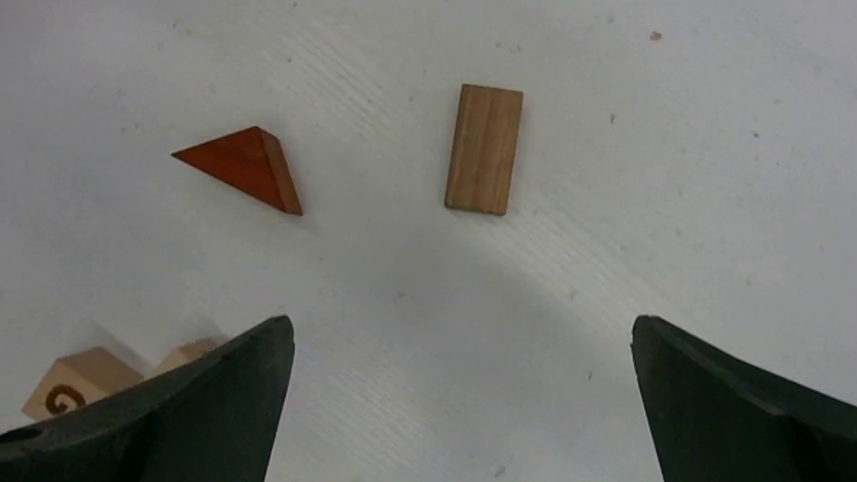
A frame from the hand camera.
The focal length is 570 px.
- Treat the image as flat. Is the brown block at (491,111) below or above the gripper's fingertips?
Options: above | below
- above
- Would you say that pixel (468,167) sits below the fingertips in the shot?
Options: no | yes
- no
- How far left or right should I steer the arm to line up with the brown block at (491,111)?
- Right by 0.4 inches
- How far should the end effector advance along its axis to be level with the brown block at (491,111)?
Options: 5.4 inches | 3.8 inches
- 5.4 inches
